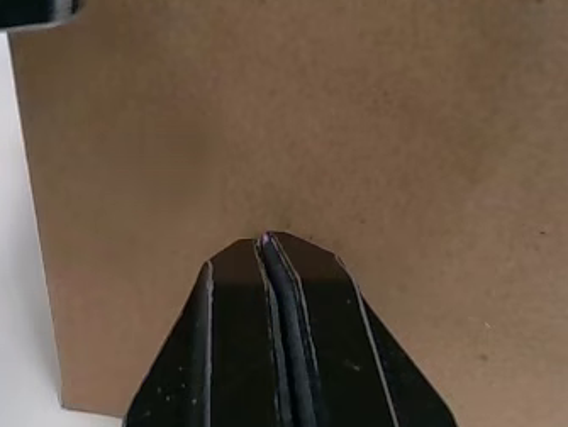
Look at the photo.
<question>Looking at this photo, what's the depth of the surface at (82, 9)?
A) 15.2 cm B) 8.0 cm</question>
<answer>B)</answer>
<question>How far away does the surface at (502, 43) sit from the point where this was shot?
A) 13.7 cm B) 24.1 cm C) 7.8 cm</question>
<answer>C)</answer>
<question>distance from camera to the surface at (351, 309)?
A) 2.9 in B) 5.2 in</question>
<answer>A)</answer>
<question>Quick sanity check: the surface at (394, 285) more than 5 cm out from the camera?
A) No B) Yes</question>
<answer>B)</answer>
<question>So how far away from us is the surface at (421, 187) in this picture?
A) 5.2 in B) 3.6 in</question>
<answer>B)</answer>
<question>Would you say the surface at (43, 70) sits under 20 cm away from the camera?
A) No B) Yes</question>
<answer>B)</answer>
